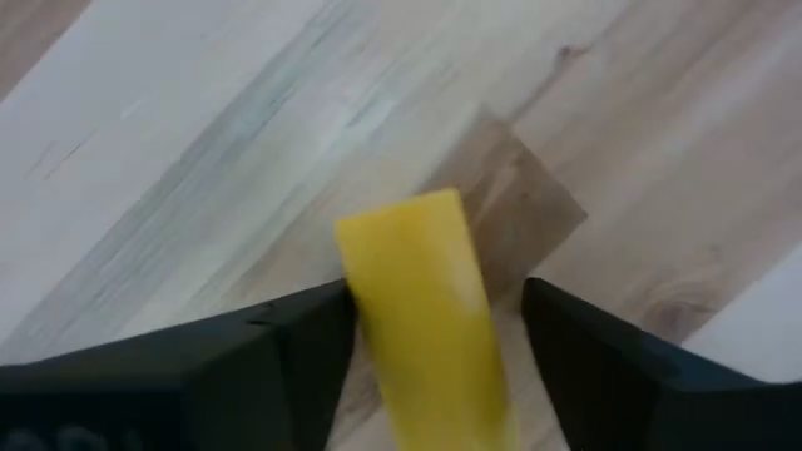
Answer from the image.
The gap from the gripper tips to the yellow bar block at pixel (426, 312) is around 3 cm.
